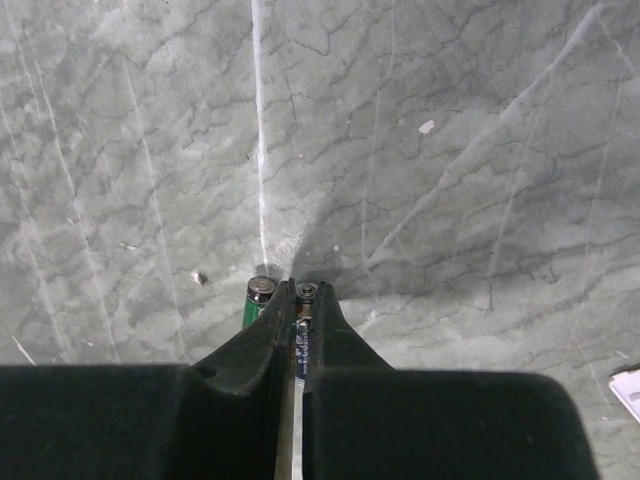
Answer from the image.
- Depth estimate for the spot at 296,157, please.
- 13.3 cm
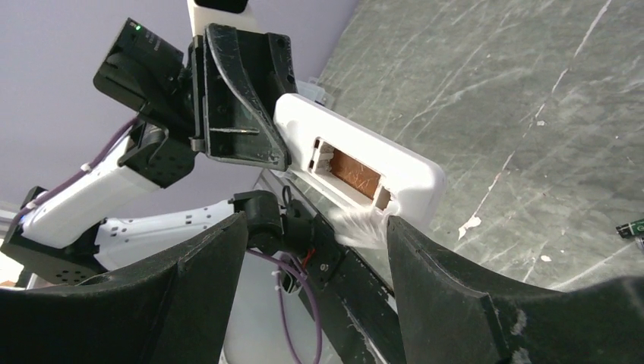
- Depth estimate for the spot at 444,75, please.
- 47.2 cm
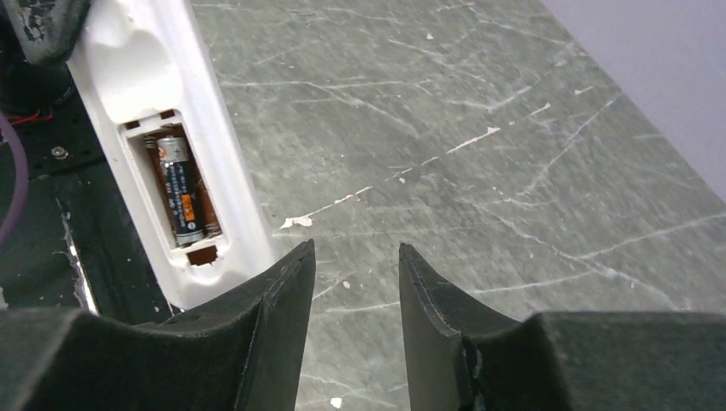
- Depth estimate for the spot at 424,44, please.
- 55.3 cm
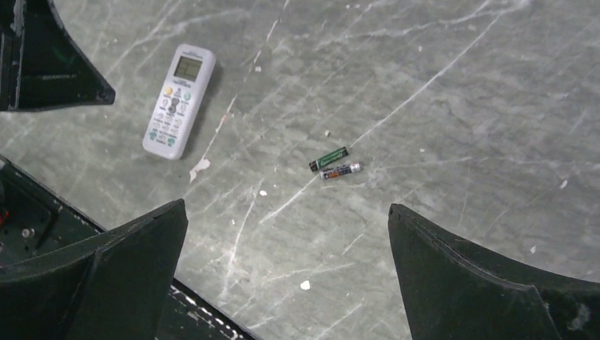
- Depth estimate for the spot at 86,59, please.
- 25.1 cm
